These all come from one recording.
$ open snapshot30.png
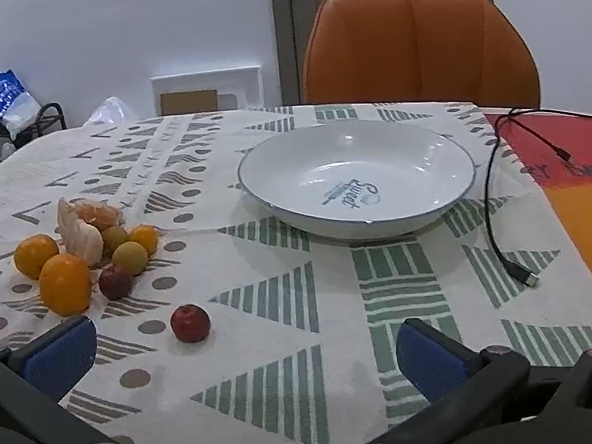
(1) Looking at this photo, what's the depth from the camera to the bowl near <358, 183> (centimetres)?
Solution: 43.6 centimeters.
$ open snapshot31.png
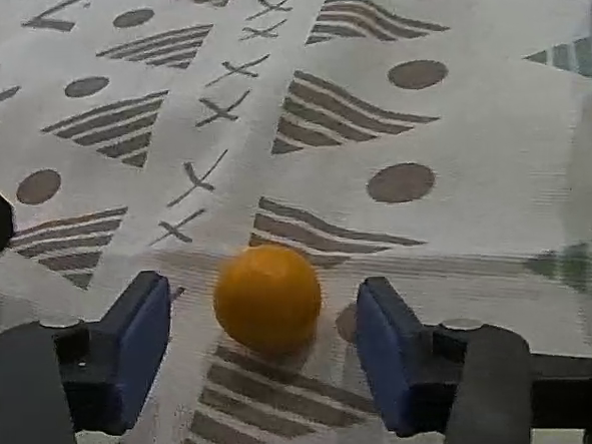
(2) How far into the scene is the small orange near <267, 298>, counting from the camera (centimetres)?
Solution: 16.4 centimeters.
